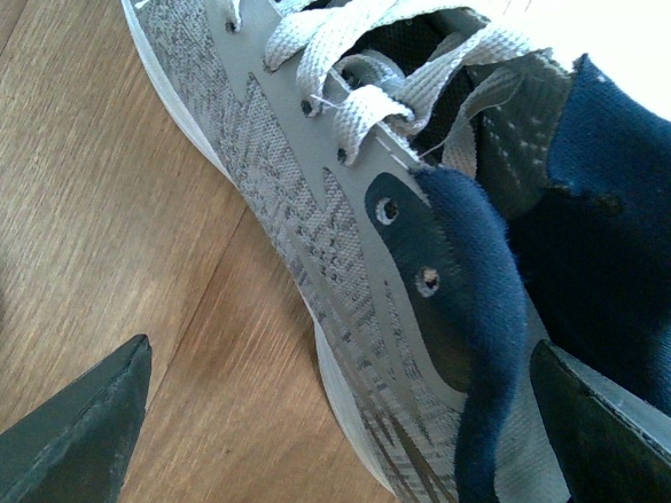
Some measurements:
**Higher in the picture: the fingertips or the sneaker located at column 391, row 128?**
the sneaker located at column 391, row 128

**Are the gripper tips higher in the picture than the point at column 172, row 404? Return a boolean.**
true

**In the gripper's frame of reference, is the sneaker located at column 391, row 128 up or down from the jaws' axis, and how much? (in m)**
0.047 m up

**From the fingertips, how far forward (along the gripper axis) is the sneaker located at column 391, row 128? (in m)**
0.008 m

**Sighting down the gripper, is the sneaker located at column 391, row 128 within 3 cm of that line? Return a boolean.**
false

